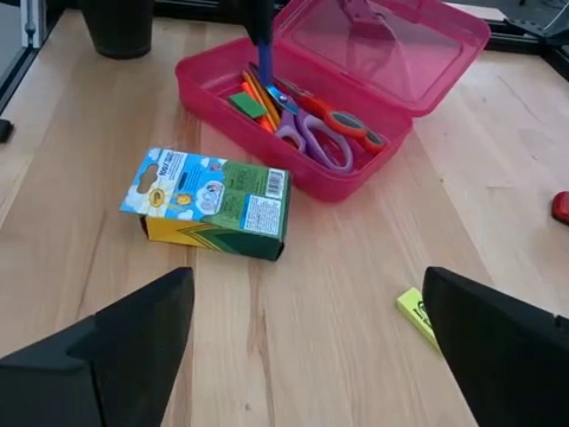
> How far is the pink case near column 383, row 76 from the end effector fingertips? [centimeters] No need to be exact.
36
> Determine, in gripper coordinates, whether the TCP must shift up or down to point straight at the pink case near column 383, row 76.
up
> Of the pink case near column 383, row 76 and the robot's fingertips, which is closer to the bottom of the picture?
the robot's fingertips
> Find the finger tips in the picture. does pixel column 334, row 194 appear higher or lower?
higher
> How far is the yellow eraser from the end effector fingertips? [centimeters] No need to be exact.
19
